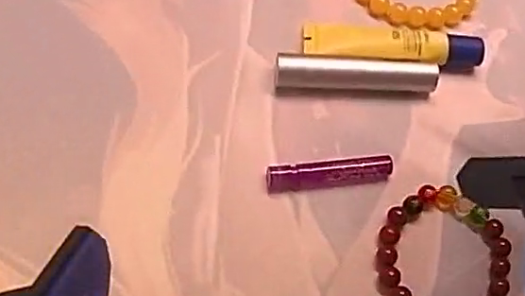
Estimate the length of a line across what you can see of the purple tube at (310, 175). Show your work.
Actual span ≈ 6.0 cm
Opposite edges: (266, 180), (392, 168)
Apparent span = √((392 - 266)² + (180 - 168)²) = 127 px
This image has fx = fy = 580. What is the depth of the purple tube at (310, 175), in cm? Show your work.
Distance from the camera = focal length · actual span / apparent span = 580 · 6.0 / 127 = 27.4 cm
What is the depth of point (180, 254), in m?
0.24
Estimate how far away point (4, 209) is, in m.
0.24
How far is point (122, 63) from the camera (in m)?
0.29
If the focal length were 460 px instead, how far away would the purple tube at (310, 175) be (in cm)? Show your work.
Distance from the camera = focal length · actual span / apparent span = 460 · 6.0 / 127 = 21.7 cm
